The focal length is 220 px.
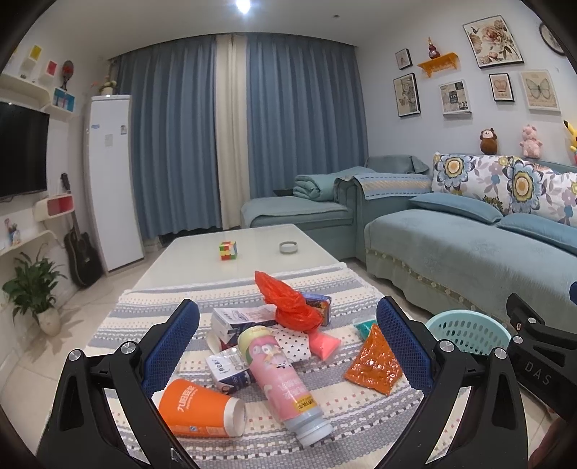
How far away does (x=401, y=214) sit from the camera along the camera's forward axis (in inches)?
46.59

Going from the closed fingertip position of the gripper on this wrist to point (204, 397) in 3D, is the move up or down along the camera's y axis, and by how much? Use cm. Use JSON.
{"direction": "down", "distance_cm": 14.4}

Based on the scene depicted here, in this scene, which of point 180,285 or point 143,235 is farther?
point 143,235

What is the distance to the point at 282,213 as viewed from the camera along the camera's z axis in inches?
55.89

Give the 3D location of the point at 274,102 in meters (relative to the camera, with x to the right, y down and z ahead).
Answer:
(-0.158, -1.519, 2.137)

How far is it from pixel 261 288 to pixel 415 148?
84.78 inches

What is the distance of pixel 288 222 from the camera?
4.586 feet

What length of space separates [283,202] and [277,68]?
1719 millimetres

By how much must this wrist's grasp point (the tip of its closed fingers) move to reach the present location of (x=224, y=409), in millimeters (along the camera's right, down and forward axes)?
(-68, 149, 51)

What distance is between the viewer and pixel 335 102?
2298 mm

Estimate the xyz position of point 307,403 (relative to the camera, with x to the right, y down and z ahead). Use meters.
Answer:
(0.021, 0.180, 0.194)

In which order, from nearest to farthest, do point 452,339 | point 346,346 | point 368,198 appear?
point 346,346 < point 452,339 < point 368,198

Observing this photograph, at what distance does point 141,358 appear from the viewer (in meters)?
0.06

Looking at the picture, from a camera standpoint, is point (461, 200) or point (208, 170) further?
point (208, 170)

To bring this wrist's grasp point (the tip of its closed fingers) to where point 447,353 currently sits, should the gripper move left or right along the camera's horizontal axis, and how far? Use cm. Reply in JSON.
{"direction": "right", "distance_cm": 5.8}

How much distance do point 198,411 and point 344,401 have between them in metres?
0.18

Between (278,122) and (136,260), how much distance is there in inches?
81.54

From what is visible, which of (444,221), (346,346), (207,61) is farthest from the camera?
(207,61)

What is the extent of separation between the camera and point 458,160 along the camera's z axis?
111.5 cm

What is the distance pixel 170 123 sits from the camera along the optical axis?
1945 millimetres

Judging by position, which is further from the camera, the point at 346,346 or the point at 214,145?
the point at 214,145

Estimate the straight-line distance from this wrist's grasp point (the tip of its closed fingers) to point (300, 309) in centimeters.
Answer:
19.3

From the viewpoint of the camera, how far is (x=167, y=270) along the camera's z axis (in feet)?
2.34

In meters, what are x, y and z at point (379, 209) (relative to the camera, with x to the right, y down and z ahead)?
(0.575, -0.185, 1.317)

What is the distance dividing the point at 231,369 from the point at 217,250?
2.265 ft

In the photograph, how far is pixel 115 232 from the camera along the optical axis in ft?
5.26

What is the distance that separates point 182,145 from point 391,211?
2.14 m
